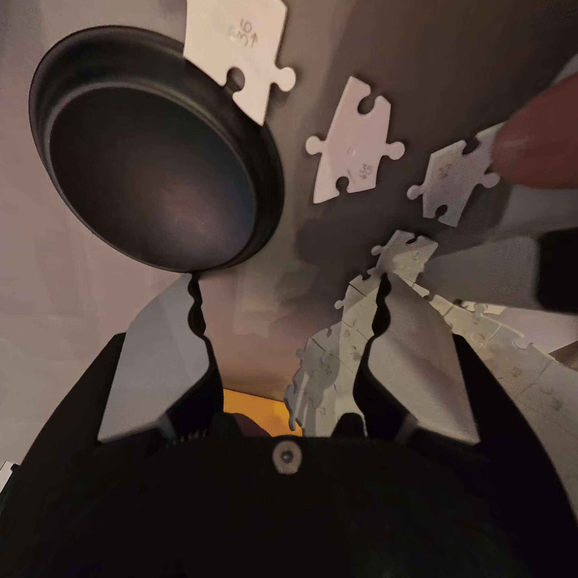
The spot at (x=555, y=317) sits 17.3 centimetres from the camera.
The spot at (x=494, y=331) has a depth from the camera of 13.1 centimetres.
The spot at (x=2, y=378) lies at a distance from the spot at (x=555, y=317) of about 47.7 centimetres.
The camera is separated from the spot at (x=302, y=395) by 14.9 centimetres.
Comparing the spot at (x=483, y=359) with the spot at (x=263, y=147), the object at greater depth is the spot at (x=483, y=359).
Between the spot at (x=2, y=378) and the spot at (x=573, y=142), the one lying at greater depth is the spot at (x=2, y=378).
